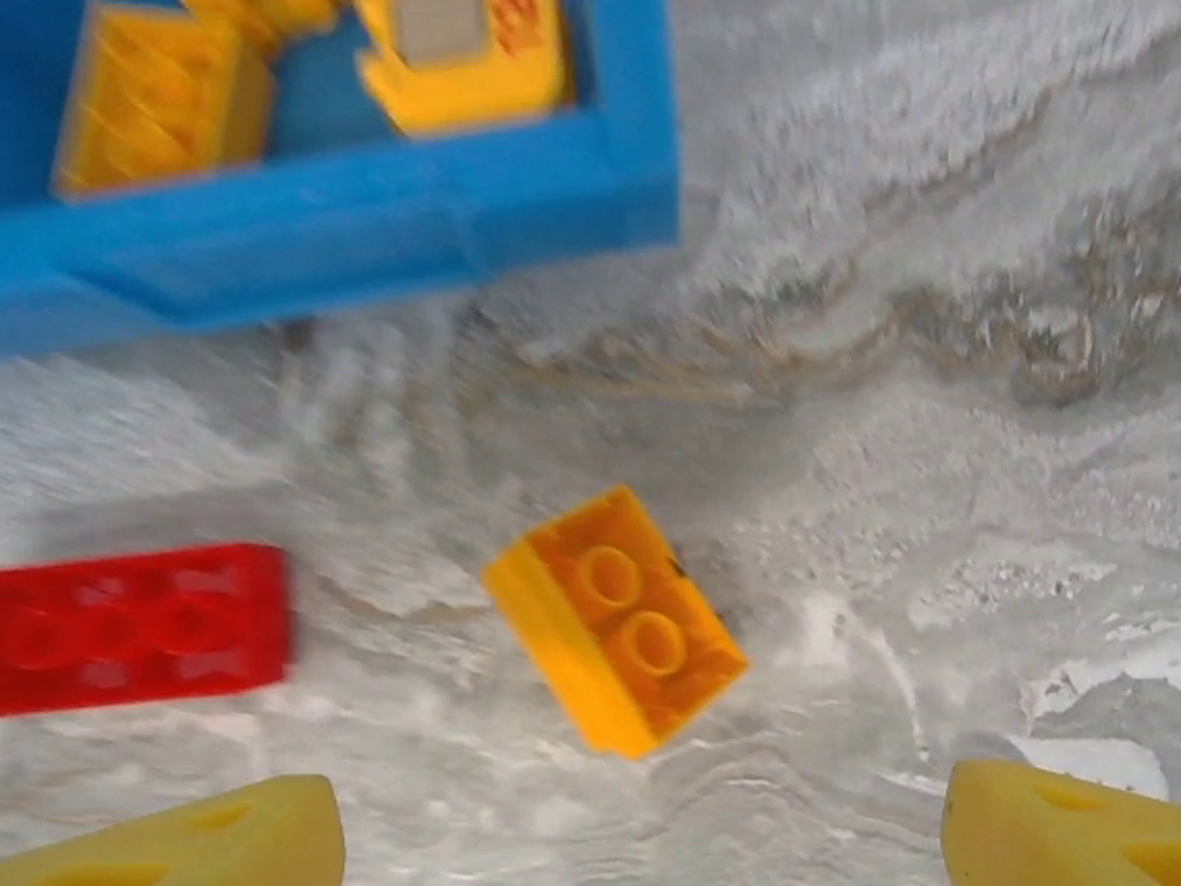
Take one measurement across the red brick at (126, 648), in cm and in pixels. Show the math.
Actual size: about 3.1 cm
Edges: (118, 556), (132, 701)
Apparent size = sqrt((132 - 118)^2 + (701 - 556)^2) = 146 px
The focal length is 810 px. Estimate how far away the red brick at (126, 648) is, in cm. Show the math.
Distance from the camera = focal length * actual size / apparent size = 810 * 3.1 / 146 = 17.2 cm
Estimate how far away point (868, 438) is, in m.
0.189
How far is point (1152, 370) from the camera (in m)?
0.188
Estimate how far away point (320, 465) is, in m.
0.195
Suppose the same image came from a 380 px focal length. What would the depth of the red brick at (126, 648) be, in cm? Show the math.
Distance from the camera = focal length * actual size / apparent size = 380 * 3.1 / 146 = 8.1 cm
